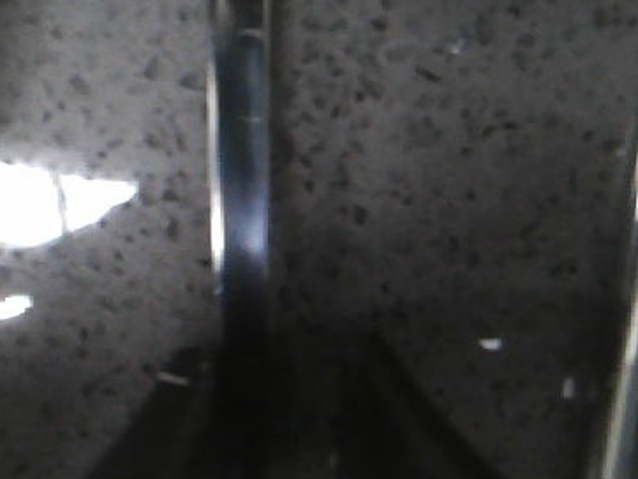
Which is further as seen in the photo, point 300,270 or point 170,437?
point 300,270

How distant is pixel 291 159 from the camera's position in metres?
0.120

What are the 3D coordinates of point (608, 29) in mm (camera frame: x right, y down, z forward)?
(40, -29, 120)

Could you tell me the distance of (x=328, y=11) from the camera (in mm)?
116

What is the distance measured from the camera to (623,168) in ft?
0.410

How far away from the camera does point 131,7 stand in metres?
0.112

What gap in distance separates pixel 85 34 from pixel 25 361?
47 millimetres

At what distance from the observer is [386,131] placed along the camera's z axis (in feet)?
0.395

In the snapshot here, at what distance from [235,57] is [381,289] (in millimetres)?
39

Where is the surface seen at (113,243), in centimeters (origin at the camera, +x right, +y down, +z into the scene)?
(-2.9, 0.1, 12.0)

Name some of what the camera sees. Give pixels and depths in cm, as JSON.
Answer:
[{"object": "shiny flat metal handle", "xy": [238, 87], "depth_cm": 11.5}, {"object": "table", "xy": [450, 87], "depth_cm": 12.0}]

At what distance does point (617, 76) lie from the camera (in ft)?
0.400

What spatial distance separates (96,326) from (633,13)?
8.6 cm

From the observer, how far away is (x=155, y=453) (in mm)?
87

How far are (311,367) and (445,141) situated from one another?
0.038 m

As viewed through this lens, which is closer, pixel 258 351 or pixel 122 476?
pixel 122 476

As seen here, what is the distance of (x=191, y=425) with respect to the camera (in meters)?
0.096

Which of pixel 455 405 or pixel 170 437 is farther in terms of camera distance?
pixel 455 405
